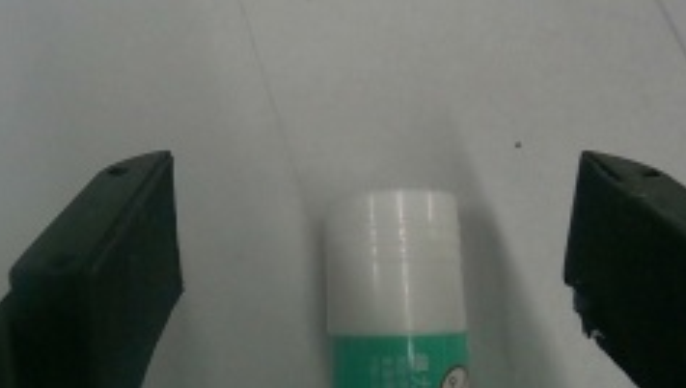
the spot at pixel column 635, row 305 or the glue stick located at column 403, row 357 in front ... The spot at pixel column 635, row 305.
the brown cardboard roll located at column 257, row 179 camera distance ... No brown cardboard roll in this image.
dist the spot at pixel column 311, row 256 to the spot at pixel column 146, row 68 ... 59 mm.
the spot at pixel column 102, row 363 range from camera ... 69 mm.
